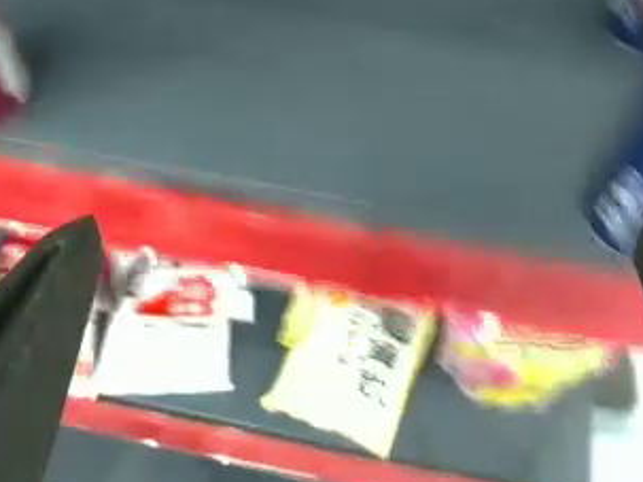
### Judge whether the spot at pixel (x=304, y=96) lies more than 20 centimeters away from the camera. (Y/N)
Y

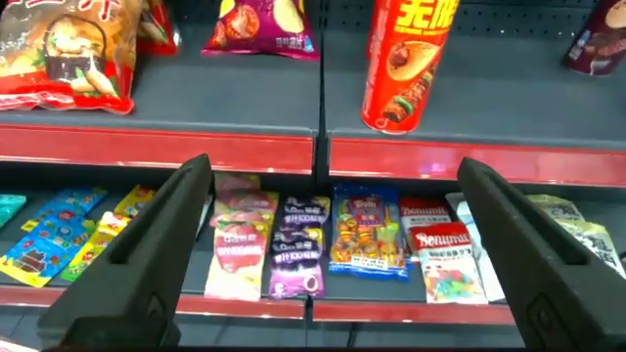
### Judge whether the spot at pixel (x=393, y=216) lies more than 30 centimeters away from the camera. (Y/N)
Y

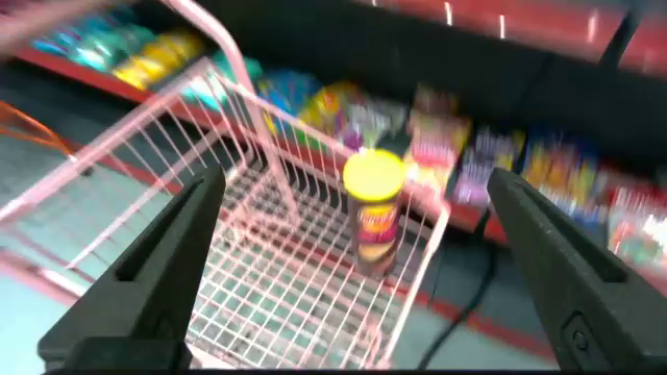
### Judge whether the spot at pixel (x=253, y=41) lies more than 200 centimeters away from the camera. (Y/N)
N

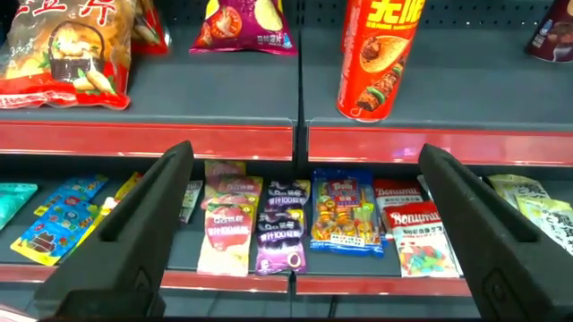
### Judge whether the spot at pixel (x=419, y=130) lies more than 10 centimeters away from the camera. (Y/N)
Y

